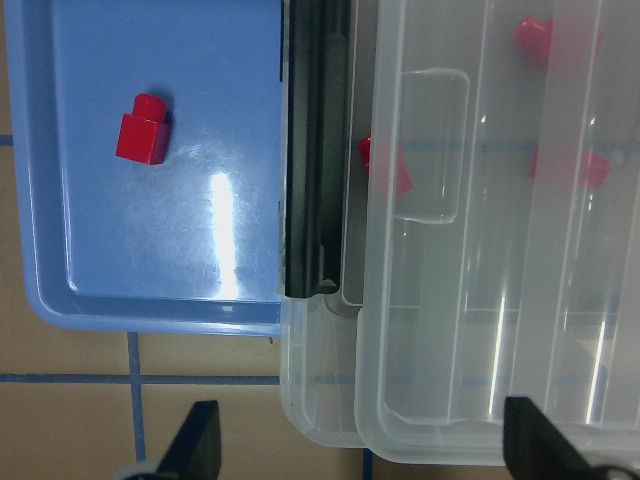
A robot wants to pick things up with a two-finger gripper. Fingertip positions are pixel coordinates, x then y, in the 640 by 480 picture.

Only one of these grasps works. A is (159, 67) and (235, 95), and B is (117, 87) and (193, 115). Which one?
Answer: B

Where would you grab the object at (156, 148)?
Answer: [[120, 120], [179, 138]]

